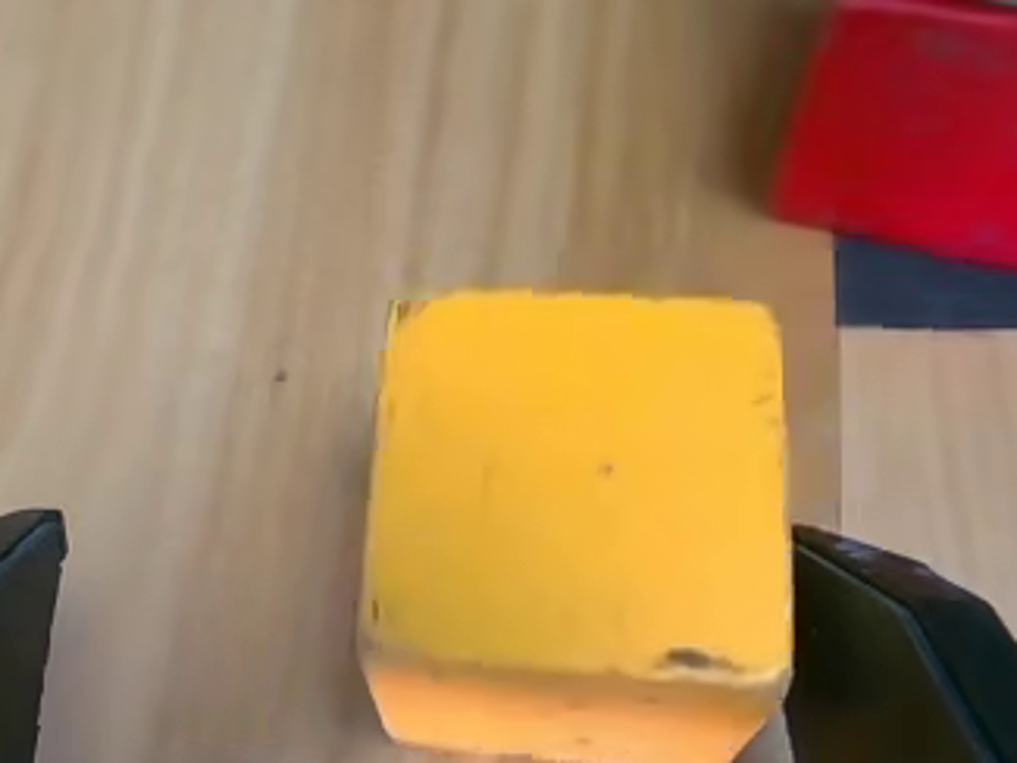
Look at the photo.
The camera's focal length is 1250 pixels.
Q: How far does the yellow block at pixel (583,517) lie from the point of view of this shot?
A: 11.6 cm
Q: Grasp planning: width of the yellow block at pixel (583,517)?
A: 3.9 cm
